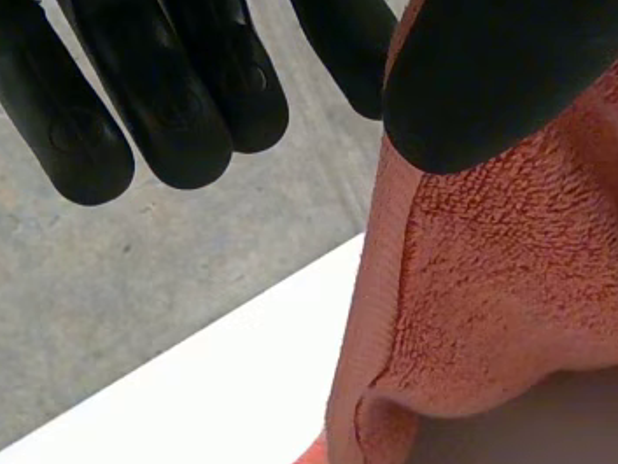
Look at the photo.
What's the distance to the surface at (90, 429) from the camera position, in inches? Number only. 22.0
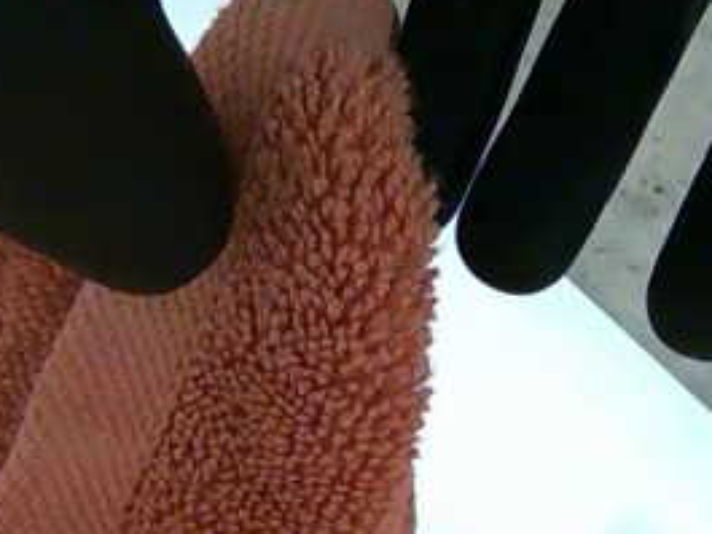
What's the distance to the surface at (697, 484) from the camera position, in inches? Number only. 20.5
